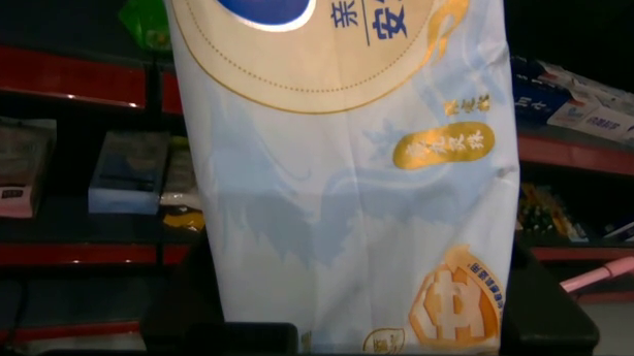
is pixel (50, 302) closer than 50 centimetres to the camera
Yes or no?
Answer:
no
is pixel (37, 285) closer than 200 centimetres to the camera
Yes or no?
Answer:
yes
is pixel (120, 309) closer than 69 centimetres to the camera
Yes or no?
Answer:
no
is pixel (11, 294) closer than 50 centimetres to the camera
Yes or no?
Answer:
no
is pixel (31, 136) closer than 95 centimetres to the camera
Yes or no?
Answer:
yes
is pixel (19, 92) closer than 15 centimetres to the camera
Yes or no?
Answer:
no
